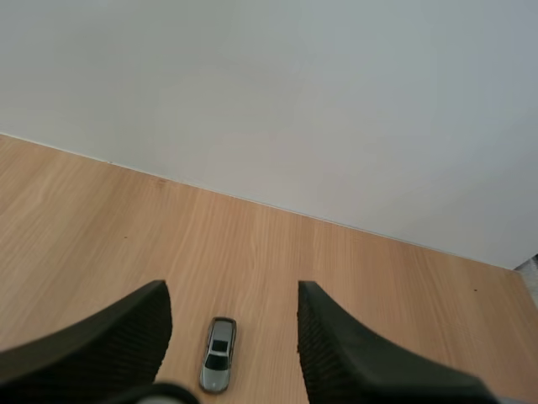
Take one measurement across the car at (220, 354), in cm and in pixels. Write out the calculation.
Real size ~ 2.5 cm
Edges: (205, 352), (232, 357)
Size in the image = sqrt((232 - 205)**2 + (357 - 352)**2) = 27 px
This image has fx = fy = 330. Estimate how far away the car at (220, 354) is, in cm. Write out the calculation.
Depth = focal length * real size / size in the image = 330 * 2.5 / 27 = 30.6 cm
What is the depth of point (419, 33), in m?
0.274
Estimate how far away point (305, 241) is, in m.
0.427
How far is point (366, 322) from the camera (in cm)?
37.3
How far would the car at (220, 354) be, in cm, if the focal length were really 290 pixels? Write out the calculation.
Depth = focal length * real size / size in the image = 290 * 2.5 / 27 = 26.9 cm
